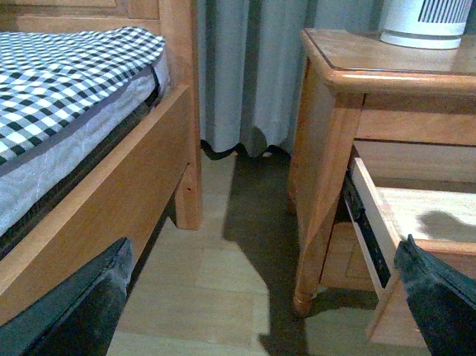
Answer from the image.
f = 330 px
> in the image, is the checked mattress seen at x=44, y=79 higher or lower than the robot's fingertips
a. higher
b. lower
a
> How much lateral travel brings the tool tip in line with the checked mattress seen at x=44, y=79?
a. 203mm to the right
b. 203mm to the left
b
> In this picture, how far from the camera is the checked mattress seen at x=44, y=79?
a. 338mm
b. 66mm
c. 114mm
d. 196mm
a
